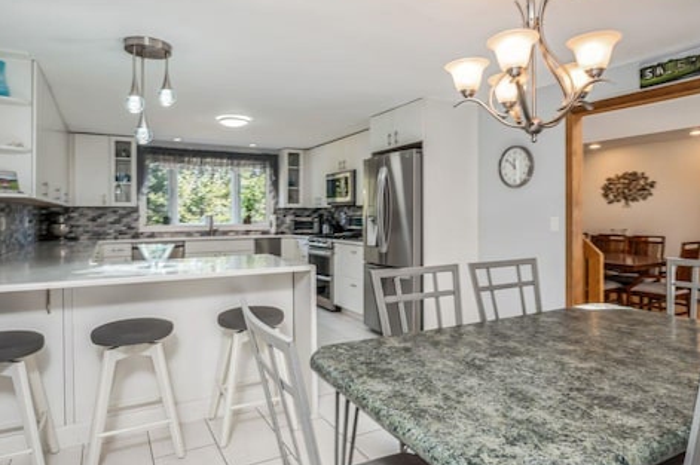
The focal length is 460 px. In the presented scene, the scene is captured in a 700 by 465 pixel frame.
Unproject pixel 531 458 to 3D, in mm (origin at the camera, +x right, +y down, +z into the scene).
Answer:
(325, 405, 802)

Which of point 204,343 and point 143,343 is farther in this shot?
point 204,343

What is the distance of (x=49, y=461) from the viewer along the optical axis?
224cm

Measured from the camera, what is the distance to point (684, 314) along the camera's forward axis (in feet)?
15.5

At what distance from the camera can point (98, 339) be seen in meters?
2.14

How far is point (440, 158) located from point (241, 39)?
6.64 feet

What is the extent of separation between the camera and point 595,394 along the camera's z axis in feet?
3.56

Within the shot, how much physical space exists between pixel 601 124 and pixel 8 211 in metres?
6.19

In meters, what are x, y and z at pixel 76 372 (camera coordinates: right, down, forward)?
(-1.41, 0.73, 2.43)

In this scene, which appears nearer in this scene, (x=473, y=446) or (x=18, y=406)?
(x=473, y=446)

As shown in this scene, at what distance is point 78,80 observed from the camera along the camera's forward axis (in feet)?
11.6

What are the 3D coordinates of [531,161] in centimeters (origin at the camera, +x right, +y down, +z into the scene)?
(145, -57, 365)

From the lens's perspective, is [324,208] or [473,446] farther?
[324,208]

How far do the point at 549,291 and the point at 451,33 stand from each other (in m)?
2.05

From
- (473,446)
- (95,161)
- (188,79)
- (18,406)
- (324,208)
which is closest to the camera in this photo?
(473,446)

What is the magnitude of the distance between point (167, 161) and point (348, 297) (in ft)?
10.2

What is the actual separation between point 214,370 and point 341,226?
3803mm

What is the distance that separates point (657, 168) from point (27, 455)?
7515 mm

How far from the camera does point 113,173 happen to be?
5.81 meters

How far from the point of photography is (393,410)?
1.02 metres

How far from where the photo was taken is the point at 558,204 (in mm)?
3449

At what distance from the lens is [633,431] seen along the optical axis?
0.89 m

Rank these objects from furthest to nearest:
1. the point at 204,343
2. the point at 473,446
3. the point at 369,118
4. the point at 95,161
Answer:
the point at 95,161 > the point at 369,118 > the point at 204,343 > the point at 473,446
